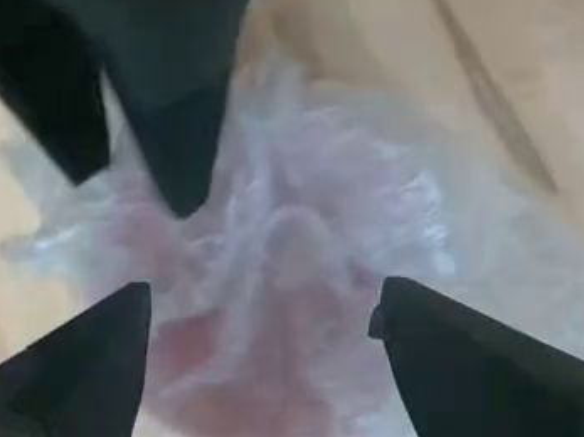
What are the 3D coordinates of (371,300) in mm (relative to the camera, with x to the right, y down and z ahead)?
(31, 33, 230)

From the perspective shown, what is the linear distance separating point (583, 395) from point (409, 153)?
0.553 feet

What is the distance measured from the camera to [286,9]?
9.04 inches

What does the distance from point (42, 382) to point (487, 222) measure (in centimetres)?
19.9

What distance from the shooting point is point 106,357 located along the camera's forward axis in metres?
0.073

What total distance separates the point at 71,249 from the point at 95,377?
0.612ft

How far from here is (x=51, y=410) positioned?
0.184 feet

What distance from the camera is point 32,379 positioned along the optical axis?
0.062 m

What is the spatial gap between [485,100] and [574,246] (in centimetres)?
6.6

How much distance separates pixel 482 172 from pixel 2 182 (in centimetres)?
21.1

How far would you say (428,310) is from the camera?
0.092 meters

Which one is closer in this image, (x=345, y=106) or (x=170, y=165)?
(x=170, y=165)

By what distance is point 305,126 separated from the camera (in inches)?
8.99

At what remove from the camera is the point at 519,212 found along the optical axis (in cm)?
22.8

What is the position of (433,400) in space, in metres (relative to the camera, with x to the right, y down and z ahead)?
(0.022, 0.029, 0.091)

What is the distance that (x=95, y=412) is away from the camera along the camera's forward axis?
2.72 inches

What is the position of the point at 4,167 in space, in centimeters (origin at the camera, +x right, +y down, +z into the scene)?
(-13.6, -2.4, 24.0)

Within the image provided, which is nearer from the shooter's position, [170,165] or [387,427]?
[170,165]

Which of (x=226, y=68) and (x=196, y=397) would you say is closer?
(x=226, y=68)

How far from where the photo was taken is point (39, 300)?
24.3cm
